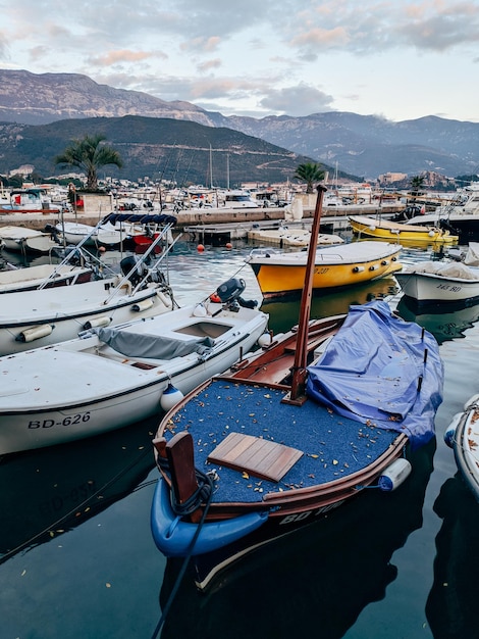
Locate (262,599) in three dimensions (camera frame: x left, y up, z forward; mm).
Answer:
(-262, -3196, 4754)

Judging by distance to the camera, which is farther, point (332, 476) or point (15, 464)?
point (15, 464)

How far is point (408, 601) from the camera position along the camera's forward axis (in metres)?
4.88

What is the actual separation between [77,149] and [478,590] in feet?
136

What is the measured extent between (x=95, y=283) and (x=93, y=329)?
4.83 m

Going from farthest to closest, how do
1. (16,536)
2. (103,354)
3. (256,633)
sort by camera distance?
(103,354), (16,536), (256,633)

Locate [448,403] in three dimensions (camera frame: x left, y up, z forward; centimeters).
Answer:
(-486, -195, 965)

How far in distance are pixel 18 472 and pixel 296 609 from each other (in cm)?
496

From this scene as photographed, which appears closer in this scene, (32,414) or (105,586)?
(105,586)

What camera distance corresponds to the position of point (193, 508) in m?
4.43

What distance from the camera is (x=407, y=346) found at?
9.62 metres

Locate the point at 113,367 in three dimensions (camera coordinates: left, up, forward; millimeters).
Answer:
(2472, -951, 8172)

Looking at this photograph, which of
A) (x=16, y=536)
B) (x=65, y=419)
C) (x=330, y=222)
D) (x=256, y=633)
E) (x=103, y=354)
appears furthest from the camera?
(x=330, y=222)

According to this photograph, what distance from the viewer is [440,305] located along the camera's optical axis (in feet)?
59.3

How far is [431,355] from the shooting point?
9469 mm

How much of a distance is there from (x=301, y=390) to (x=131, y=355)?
4429 mm

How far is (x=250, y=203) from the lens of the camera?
5884cm

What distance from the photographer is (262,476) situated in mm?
5004

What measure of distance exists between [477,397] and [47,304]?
1164 centimetres

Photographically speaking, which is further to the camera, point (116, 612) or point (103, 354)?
point (103, 354)

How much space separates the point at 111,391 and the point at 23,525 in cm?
231

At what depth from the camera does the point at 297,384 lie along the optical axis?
6793 mm

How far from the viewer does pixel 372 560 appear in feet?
17.7
